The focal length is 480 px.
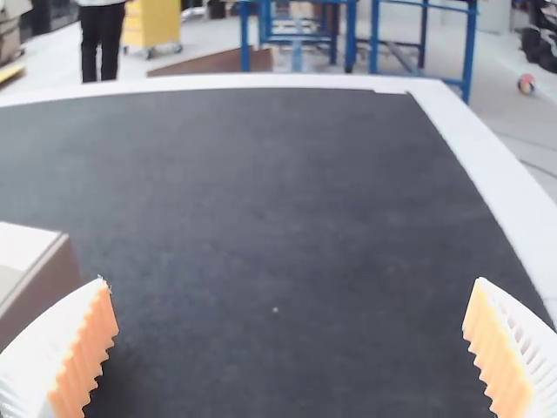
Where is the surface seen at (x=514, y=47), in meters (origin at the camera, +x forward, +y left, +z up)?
(6.910, -3.995, 2.995)

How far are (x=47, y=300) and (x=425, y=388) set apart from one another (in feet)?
0.899

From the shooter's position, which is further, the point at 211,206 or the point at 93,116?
the point at 93,116

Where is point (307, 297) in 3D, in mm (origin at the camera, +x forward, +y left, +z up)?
(401, -19, -66)

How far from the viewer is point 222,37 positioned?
5.826m

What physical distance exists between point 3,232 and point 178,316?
0.164m

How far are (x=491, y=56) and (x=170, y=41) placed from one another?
432.0cm

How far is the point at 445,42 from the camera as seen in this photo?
19.533ft

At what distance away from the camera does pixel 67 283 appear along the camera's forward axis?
0.318 meters

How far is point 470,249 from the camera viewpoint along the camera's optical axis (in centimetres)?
46.0

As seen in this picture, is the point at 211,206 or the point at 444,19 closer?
the point at 211,206

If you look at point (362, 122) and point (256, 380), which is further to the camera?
point (362, 122)

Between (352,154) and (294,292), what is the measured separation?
0.999 ft

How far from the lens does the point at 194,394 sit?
30.8 cm

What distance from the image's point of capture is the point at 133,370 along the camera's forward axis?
0.325 meters

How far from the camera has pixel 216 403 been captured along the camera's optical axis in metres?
0.303

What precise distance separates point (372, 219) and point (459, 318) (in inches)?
6.70

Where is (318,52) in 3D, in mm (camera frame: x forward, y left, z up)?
(5132, -382, 1884)

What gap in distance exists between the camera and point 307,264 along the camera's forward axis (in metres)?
0.442

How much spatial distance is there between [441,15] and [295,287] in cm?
774.5

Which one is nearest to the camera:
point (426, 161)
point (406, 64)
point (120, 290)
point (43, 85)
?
point (120, 290)

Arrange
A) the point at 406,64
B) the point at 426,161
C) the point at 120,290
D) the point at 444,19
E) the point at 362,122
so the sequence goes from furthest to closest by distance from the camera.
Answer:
the point at 444,19 → the point at 406,64 → the point at 362,122 → the point at 426,161 → the point at 120,290

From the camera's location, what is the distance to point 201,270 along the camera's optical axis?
1.416 ft
